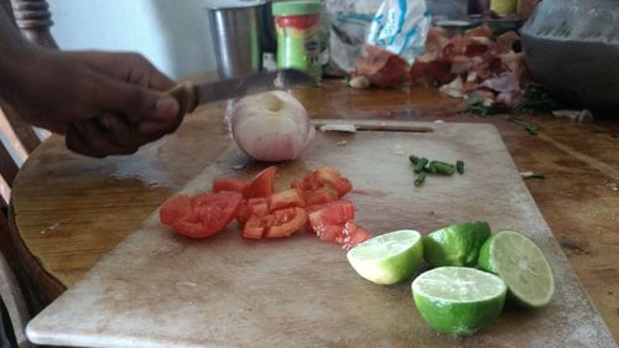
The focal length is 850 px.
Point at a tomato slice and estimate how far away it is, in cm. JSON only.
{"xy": [201, 213], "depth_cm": 56.7}
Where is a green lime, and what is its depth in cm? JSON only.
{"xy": [458, 299], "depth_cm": 46.2}
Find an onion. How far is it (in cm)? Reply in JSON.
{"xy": [271, 126], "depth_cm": 67.1}
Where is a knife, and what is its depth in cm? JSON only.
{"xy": [235, 87], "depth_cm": 66.5}
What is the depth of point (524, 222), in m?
0.57
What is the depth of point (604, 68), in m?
0.71
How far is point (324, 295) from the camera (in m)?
0.50
